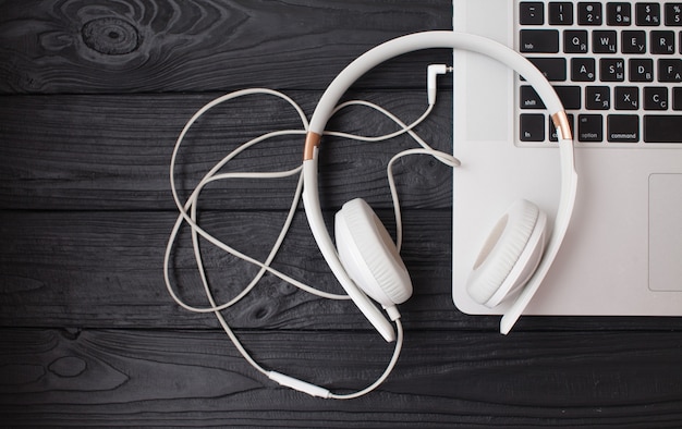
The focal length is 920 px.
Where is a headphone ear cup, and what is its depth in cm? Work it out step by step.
Position in the image: (370, 254)
Edges: (343, 205), (398, 303)
Apparent size = sqrt((398 - 343)**2 + (303 - 205)**2) = 112 px
Physical size ~ 7.0 cm
Distance = focal length * physical size / apparent size = 920 * 7.0 / 112 = 57.5 cm
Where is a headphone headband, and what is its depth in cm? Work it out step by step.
Position in the image: (399, 50)
Edges: (307, 213), (560, 100)
Apparent size = sqrt((560 - 307)**2 + (213 - 100)**2) = 277 px
Physical size ~ 17.8 cm
Distance = focal length * physical size / apparent size = 920 * 17.8 / 277 = 59.1 cm
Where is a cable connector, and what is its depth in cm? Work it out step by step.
Position in the image: (433, 82)
Edges: (428, 103), (439, 64)
Apparent size = sqrt((439 - 428)**2 + (103 - 64)**2) = 41 px
Physical size ~ 2.8 cm
Distance = focal length * physical size / apparent size = 920 * 2.8 / 41 = 62.8 cm
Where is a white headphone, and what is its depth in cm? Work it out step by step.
Position in the image: (373, 240)
Edges: (346, 292), (556, 94)
Apparent size = sqrt((556 - 346)**2 + (292 - 94)**2) = 289 px
Physical size ~ 18.1 cm
Distance = focal length * physical size / apparent size = 920 * 18.1 / 289 = 57.6 cm
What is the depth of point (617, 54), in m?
0.616
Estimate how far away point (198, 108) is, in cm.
64.3
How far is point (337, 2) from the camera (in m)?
0.643
